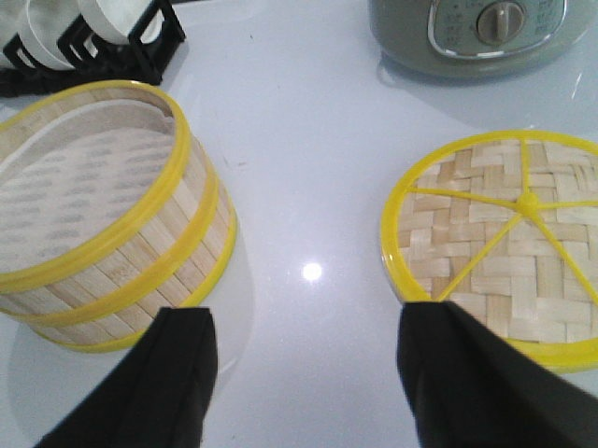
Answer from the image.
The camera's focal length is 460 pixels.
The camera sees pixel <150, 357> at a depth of 9cm.
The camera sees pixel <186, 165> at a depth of 36cm.
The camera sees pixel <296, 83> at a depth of 58cm.
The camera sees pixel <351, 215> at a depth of 43cm.
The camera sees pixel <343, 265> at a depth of 40cm.
